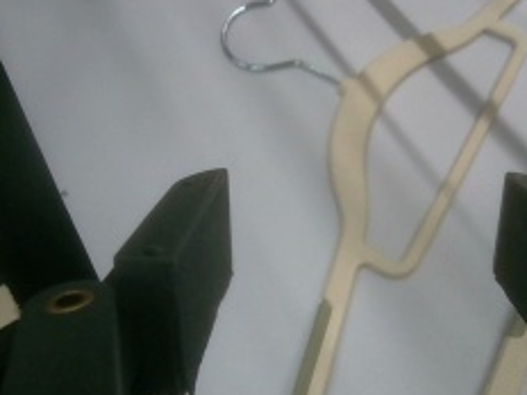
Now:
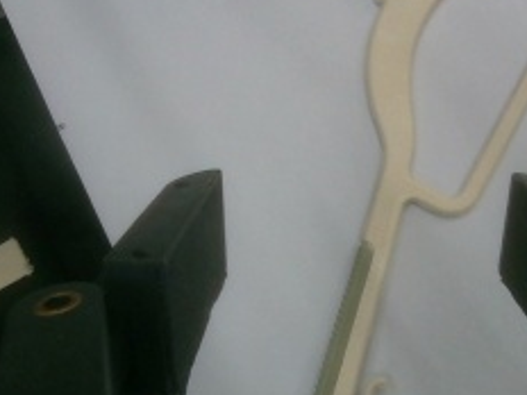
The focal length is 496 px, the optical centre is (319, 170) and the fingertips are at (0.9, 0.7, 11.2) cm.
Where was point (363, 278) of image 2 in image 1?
[323, 330]
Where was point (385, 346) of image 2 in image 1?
[340, 387]
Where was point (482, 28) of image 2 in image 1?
[425, 117]
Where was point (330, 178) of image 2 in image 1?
[296, 245]
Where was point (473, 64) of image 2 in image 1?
[417, 148]
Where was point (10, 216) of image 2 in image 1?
[1, 266]
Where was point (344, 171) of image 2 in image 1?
[308, 239]
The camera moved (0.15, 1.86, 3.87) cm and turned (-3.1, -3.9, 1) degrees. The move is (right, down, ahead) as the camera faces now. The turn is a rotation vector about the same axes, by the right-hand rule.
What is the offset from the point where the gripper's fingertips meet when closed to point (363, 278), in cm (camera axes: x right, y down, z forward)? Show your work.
Same point in image 1: (323, 330)
Lens distortion: small
Corrected for the turn = (323, 330) rotated by (3.1, 3.9, -1) degrees = (359, 301)
Disparity in y = 301 - 278 = 23 px
Pixels from centre = 301 - 170 = 131 px
Depth = (focal length * move down - pixels from centre * move ahead) / disparity = (496 * 1.86 - 131 * 3.87) / 23 = (922.56 - 506.97) / 23 = 415.59 / 23 = 18.1 cm
Right of the camera = (x - centre x) * depth / focal length = (363 - 319) * 18.1 / 496 = 1.6 cm
Down from the camera = (y - centre y) * depth / focal length = (278 - 170) * 18.1 / 496 = 3.9 cm
Offset = (right, down, depth) - fingertips = (1.6, 3.9, 18.1) - (0.9, 0.7, 11.2) = (0.7, 3.2, 6.9) cm
Is that point where the fingertips would close? no
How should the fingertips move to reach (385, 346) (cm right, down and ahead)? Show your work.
Same point in image 1: (340, 387)
Lens distortion: small, but the shift is too small to rely on once the turn is undone
Estimated depth ~ 16.6 cm
Right of the camera = (x - centre x) * depth / focal length = (385 - 319) * 16.6 / 496 = 2.2 cm
Down from the camera = (y - centre y) * depth / focal length = (346 - 170) * 16.6 / 496 = 5.9 cm
Offset = (right, down, depth) - fingertips = (2.2, 5.9, 16.6) - (0.9, 0.7, 11.2) = (1.3, 5.2, 5.4) cm
Is that point where the fingertips would close? no
